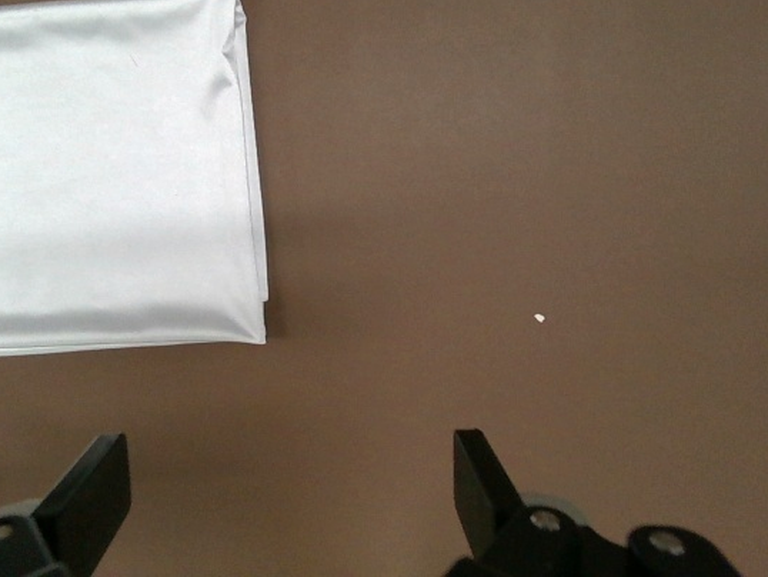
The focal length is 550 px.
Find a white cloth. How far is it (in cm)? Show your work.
Location: (66, 199)
Edge pixels: (50, 3), (69, 351)
Span in pixels = sqrt((69 - 50)**2 + (351 - 3)**2) = 349 px
Real span ~ 34.9 cm
Distance = focal length * real span / span in pixels = 550 * 34.9 / 349 = 55.0 cm
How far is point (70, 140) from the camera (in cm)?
54.8
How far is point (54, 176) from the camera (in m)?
0.553
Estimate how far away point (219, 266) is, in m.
0.553
